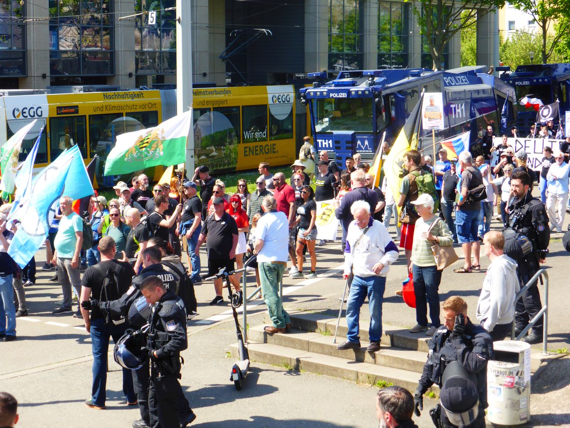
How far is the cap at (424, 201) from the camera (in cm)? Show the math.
Edges: (410, 202), (433, 208)
Real span ≈ 27.5 cm
Apparent span = √((433 - 410)² + (208 - 202)²) = 24 px
Focal length ≈ 1300 px
Depth = focal length · real span / apparent span = 1300 · 27.5 / 24 = 1489.6 cm
